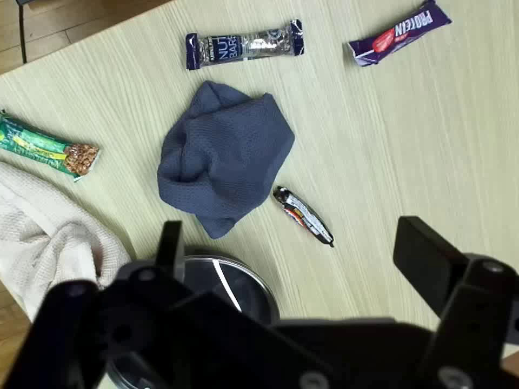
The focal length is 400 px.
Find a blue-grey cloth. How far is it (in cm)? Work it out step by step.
Location: (230, 138)
Edge pixels: (185, 210), (267, 94)
Apparent size = √((267 − 185)² + (210 − 94)²) = 142 px
True size ≈ 19.9 cm
Depth = focal length × true size / apparent size = 400 × 19.9 / 142 = 56.1 cm
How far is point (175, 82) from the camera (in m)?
0.545
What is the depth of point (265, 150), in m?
0.569
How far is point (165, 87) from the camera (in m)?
0.545
